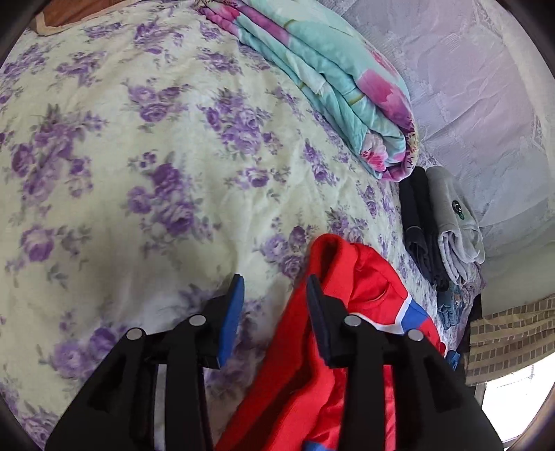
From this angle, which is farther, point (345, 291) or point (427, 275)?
point (427, 275)

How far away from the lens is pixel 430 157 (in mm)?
533

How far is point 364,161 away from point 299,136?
0.126 m

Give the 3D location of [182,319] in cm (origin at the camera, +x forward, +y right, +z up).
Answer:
(9.6, -4.8, -4.8)

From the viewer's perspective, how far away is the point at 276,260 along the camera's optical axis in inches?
5.77

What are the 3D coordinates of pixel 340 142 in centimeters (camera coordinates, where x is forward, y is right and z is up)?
(25.8, 8.8, 11.5)

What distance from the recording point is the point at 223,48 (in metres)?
0.180

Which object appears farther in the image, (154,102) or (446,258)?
(446,258)

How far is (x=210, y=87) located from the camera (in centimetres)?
15.1

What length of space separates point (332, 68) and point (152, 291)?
0.308m

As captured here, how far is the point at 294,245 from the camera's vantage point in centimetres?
16.1

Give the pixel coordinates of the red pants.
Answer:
(350,305)

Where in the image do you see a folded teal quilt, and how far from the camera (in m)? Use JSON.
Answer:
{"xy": [330, 83], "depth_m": 0.236}

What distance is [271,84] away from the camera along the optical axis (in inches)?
8.03

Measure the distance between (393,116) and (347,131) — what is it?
7.3cm

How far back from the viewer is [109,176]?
0.088m

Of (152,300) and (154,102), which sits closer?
(152,300)

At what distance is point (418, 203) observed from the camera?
36.8 cm

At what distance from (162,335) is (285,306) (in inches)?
3.47
